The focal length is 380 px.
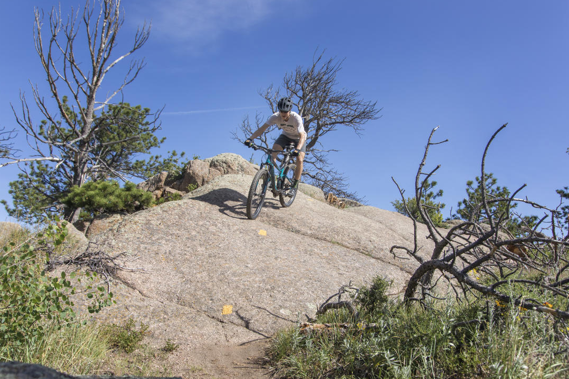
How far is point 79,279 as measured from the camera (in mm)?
3205

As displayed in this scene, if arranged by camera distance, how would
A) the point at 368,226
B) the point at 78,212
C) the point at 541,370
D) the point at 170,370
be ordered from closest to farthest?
the point at 541,370 < the point at 170,370 < the point at 368,226 < the point at 78,212

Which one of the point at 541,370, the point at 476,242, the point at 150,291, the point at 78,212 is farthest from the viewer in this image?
the point at 78,212

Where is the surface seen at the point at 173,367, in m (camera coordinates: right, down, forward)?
(-1.13, 1.82, 3.85)

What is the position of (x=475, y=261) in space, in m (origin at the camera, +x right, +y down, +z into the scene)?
(1.70, 0.65, 3.36)

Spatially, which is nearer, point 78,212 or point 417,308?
point 417,308

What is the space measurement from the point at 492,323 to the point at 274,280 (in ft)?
11.6

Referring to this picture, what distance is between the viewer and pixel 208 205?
28.0 feet

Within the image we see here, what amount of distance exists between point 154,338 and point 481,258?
3.65 meters

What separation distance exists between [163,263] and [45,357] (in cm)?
308

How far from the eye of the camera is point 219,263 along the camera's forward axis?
6245mm

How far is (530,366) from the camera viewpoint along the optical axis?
7.36ft

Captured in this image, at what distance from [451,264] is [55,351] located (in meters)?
3.55

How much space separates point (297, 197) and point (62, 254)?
6.30 metres

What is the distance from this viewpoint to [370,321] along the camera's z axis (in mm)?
3956

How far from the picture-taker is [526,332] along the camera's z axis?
271 centimetres

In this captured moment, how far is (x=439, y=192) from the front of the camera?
16785mm

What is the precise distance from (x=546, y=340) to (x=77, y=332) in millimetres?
3807

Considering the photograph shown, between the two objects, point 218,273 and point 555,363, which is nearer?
point 555,363

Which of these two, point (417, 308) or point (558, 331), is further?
point (417, 308)

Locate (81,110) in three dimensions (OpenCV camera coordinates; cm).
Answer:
(-786, -304, 1480)

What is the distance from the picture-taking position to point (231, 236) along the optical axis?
23.9 ft

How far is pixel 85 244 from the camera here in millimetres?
6429
